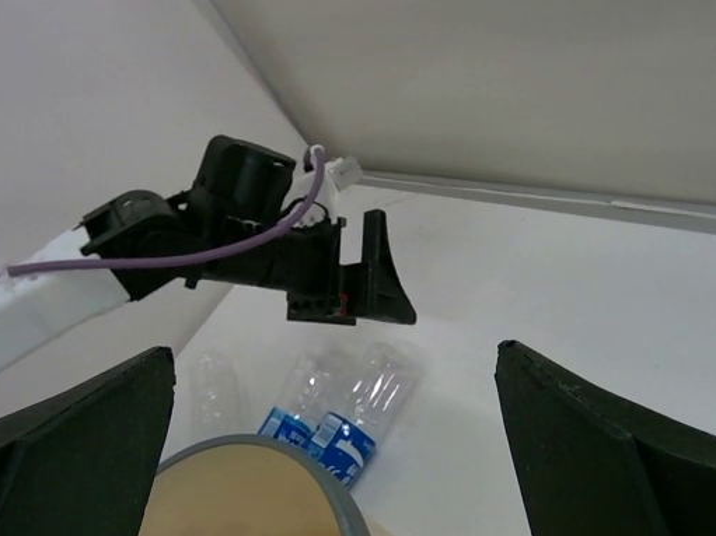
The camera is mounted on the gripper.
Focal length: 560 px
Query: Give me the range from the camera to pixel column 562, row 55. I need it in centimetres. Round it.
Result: 57 centimetres
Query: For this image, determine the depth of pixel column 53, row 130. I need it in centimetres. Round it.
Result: 75 centimetres
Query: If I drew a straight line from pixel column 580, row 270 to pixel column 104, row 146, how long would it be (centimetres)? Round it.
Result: 66 centimetres
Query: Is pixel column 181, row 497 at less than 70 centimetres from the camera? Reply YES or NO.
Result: YES
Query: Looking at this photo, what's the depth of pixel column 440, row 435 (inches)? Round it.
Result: 22 inches
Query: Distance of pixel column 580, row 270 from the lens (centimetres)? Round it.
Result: 61 centimetres
